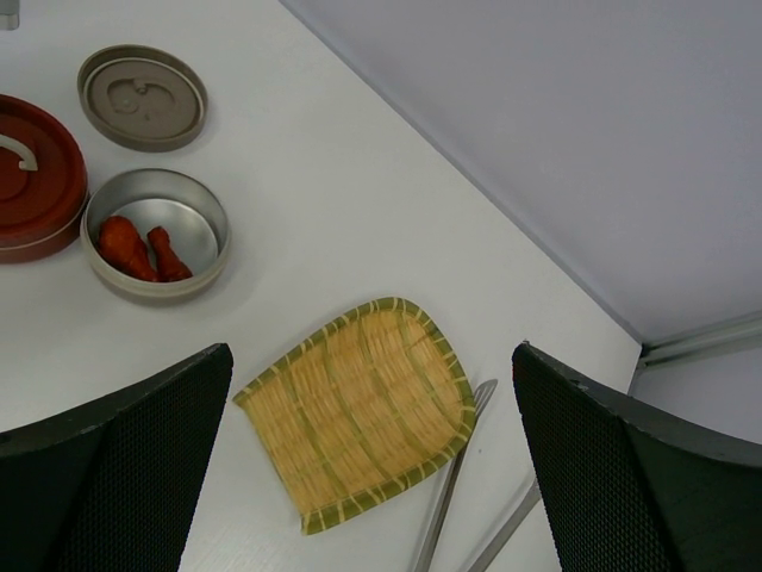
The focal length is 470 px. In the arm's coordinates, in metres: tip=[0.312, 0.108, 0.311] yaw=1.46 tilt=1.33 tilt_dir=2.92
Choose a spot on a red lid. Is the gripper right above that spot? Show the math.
Red lid: pixel (43, 199)
Spot straight below the gripper: (226, 447)
Gap right in the picture: about -0.166 m
Gap up in the picture: about 0.162 m
Picture right, in the arm's axes = (cos(yaw), sin(yaw)) = (cos(1.46), sin(1.46)) = (0.111, 0.994)
Picture up, in the arm's axes = (-sin(yaw), cos(yaw)) = (-0.994, 0.111)
Move = gap right * picture right + gap up * picture up = -0.166 * (0.111, 0.994) + 0.162 * (-0.994, 0.111) = (-0.179, -0.147) m
New position = tip + move = (0.312, 0.108) + (-0.179, -0.147) = (0.133, -0.039) m
Length of the move = sqrt((-0.179)^2 + (-0.147)^2) = 0.232 m
Lined up (within 0.02 m)? 0.232 >= 0.02, so no
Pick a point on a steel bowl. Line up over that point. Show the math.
Steel bowl: pixel (155, 197)
Spot straight below the gripper: (226, 447)
Gap right in the picture: about -0.097 m
Gap up in the picture: about 0.210 m
Picture right, in the arm's axes = (cos(yaw), sin(yaw)) = (cos(1.46), sin(1.46)) = (0.111, 0.994)
Picture up, in the arm's axes = (-sin(yaw), cos(yaw)) = (-0.994, 0.111)
Move = gap right * picture right + gap up * picture up = -0.097 * (0.111, 0.994) + 0.210 * (-0.994, 0.111) = (-0.220, -0.073) m
New position = tip + move = (0.312, 0.108) + (-0.220, -0.073) = (0.092, 0.035) m
Length of the move = sqrt((-0.220)^2 + (-0.073)^2) = 0.232 m
Lined up before moving (within 0.02 m)? 0.232 >= 0.02, so no
